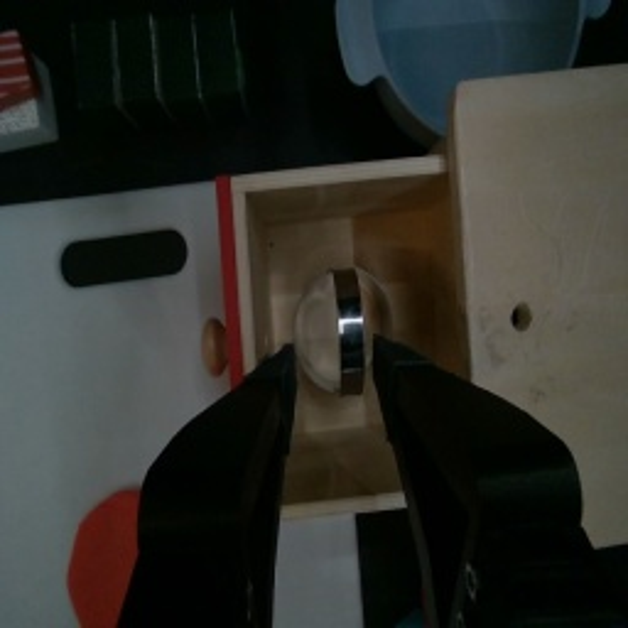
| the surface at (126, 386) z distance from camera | 25.1 cm |
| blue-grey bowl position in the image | (467, 52) |
